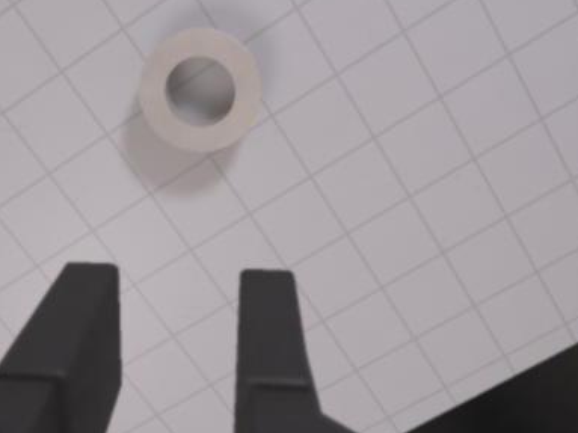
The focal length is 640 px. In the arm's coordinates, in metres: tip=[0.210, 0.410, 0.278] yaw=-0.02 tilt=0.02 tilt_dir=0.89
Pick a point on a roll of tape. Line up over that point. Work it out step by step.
Roll of tape: pixel (178, 121)
Where the gripper would land: (216, 127)
Error right in the image: about -0.018 m
Error up in the image: about 0.002 m
Image right, in the arm's axes = (cos(yaw), sin(yaw)) = (cos(-0.02), sin(-0.02)) = (1.000, -0.020)
Image up, in the arm's axes = (-sin(yaw), cos(yaw)) = (0.020, 1.000)
Move = error right * image right + error up * image up = -0.018 * (1.000, -0.020) + 0.002 * (0.020, 1.000) = (-0.018, 0.002) m
Target = tip + move = (0.210, 0.410) + (-0.018, 0.002) = (0.192, 0.412) m
Length of the move = sqrt((-0.018)^2 + 0.002^2) = 0.018 m
Already lined up (within 0.02 m)? 0.018 < 0.02, so yes
